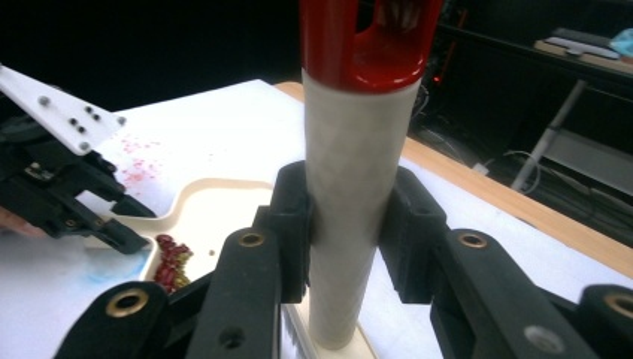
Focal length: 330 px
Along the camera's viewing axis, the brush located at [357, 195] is 8.0 cm out.
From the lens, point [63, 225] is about 25.2 cm away.
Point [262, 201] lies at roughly 38.3 cm from the camera.
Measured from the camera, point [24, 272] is 27.8 cm away.
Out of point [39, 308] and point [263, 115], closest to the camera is point [39, 308].
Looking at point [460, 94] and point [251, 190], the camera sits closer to point [251, 190].
